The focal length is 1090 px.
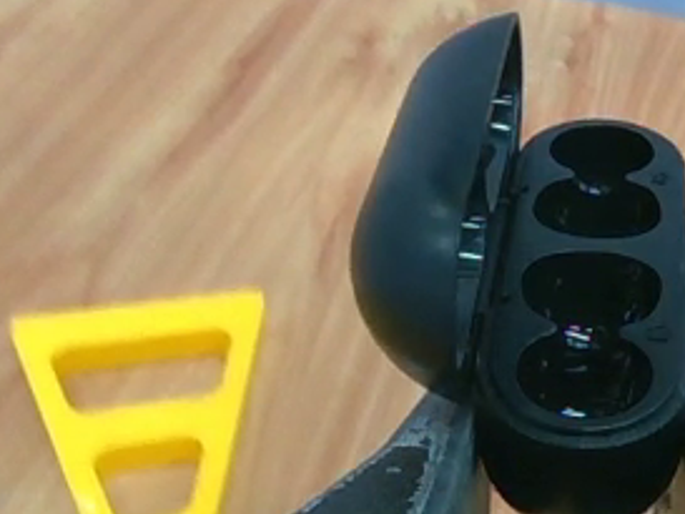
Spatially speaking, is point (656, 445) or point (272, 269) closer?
point (656, 445)

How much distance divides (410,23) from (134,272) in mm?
254

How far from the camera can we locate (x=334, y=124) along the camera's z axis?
58.8 centimetres

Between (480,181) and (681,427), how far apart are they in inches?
1.38

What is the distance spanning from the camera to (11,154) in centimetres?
56.5

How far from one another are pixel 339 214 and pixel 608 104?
179 millimetres

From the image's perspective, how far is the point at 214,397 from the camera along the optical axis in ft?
1.421

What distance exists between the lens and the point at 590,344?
0.390 feet

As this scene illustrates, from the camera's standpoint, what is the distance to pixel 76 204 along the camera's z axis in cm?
54.0

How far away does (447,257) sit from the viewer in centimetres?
11.1

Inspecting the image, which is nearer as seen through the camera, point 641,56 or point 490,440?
point 490,440

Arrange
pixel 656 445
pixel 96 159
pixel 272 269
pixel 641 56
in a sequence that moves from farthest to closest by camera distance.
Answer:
pixel 641 56 → pixel 96 159 → pixel 272 269 → pixel 656 445

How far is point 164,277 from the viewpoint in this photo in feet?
1.651

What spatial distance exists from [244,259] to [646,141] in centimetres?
37.4

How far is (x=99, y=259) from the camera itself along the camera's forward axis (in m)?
0.511

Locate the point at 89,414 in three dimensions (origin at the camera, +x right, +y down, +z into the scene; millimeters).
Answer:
(-89, 58, 427)

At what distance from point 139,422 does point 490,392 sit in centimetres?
32.5

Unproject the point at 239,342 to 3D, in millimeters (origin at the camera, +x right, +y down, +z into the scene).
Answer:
(-38, 34, 455)

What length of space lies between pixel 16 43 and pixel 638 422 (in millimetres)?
581

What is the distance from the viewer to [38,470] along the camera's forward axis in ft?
1.405

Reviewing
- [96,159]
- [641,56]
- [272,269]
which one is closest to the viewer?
[272,269]

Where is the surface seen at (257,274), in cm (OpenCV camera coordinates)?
(-3.5, 0.8, 50.3)
